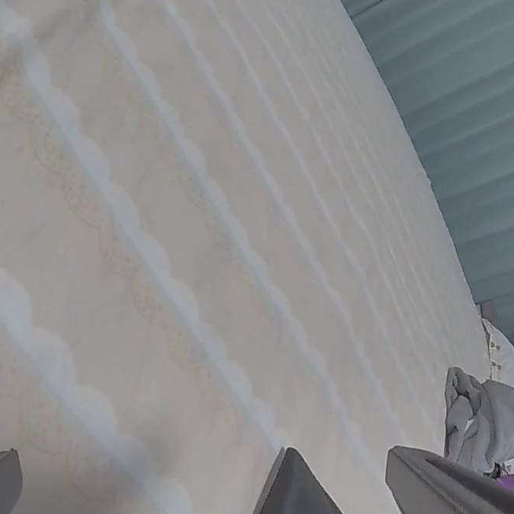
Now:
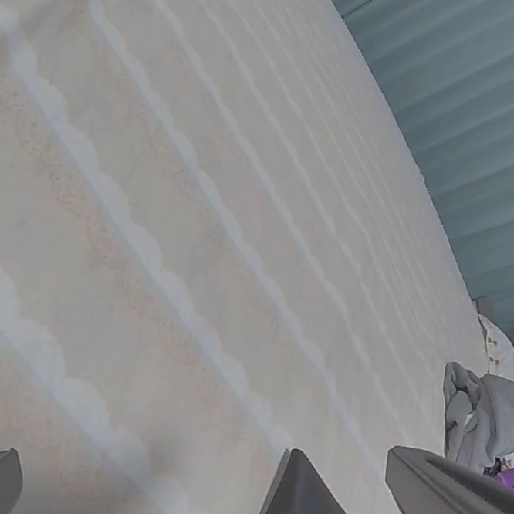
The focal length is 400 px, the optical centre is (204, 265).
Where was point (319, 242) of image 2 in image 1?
[324, 249]
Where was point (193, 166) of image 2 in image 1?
[201, 174]
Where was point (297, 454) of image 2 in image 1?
[292, 453]
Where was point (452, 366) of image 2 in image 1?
[454, 372]
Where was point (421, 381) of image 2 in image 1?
[423, 386]
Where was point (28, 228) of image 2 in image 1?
[41, 237]
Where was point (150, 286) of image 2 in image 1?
[159, 294]
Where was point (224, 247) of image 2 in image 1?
[231, 255]
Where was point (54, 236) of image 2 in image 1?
[66, 246]
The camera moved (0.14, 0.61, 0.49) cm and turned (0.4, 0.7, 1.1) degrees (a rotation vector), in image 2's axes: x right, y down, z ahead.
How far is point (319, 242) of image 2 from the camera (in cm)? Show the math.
Match in image 1: (324, 249)
Lens distortion: small
With the camera's turn undone = (324, 249) rotated by (-0.4, -0.7, -1.1) degrees = (318, 250)
Shift in y = 250 - 242 = 8 px, too small to triangulate
Depth ~ 35.4 cm
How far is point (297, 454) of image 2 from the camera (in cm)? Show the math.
Match in image 1: (292, 453)
Lens distortion: too large to triangulate
Depth ~ 22.6 cm
